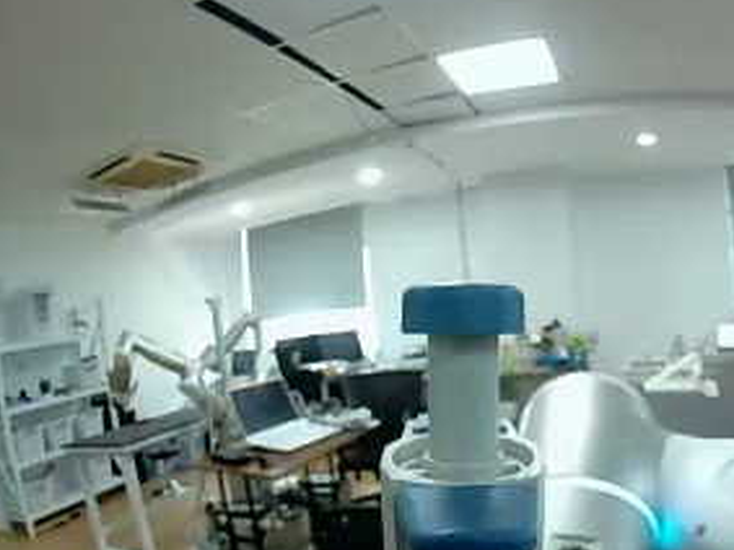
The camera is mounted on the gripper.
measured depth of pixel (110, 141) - 3.38 metres
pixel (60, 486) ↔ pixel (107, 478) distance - 0.53 metres
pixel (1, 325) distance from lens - 3.95 metres
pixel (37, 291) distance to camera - 4.23 metres
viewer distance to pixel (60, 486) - 3.85 metres
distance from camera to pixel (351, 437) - 2.31 metres
